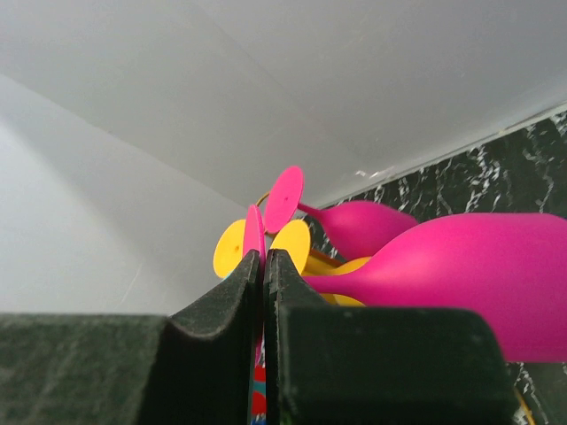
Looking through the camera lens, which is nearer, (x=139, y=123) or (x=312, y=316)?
(x=312, y=316)

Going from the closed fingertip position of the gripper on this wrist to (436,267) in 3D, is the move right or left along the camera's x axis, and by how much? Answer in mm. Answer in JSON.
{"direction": "right", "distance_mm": 78}

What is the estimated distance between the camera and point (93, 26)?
2.005 feet

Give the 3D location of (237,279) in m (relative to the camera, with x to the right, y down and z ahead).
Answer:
(-0.014, 0.019, 0.103)

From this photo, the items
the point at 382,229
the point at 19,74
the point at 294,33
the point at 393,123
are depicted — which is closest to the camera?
the point at 382,229

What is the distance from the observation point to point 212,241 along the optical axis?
0.937 metres

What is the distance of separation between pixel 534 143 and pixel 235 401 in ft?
2.118

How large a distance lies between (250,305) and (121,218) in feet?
2.650

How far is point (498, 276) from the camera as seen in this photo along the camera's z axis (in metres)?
0.151

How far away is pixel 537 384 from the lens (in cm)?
40.9

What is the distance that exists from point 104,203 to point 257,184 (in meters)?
0.371

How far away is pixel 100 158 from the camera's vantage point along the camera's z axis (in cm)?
80.8

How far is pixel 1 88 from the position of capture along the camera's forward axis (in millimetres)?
718

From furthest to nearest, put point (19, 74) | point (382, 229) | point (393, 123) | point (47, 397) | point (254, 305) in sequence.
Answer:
point (19, 74) → point (393, 123) → point (382, 229) → point (254, 305) → point (47, 397)

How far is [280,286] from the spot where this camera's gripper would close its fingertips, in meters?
0.053

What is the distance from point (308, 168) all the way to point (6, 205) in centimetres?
62.9

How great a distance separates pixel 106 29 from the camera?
614 mm

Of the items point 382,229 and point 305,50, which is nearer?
point 382,229

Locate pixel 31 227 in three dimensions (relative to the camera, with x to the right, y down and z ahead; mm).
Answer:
(-504, 22, 687)

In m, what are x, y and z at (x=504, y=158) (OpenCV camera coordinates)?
(0.366, -0.096, 0.573)

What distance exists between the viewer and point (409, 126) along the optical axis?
2.178 ft

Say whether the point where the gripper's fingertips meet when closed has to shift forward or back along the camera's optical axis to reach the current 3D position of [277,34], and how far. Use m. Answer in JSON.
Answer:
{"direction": "forward", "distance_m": 0.416}

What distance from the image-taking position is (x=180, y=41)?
2.000ft

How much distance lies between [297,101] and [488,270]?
58.0 cm

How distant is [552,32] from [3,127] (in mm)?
970

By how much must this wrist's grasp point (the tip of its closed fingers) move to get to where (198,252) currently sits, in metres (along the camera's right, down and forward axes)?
(-0.215, 0.079, 0.752)

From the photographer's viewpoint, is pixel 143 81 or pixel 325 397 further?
pixel 143 81
